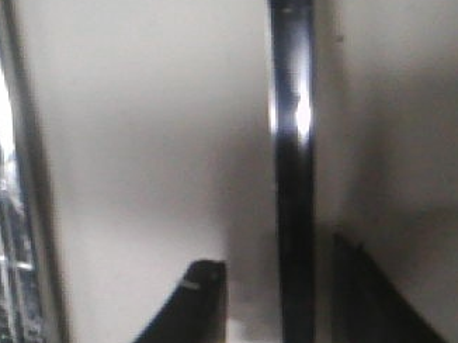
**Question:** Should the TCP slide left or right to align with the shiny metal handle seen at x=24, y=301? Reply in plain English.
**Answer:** In the photo, the shiny metal handle seen at x=24, y=301 is found to the left of the gripper.

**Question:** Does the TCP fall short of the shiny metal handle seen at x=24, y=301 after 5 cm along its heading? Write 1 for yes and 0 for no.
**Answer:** 0

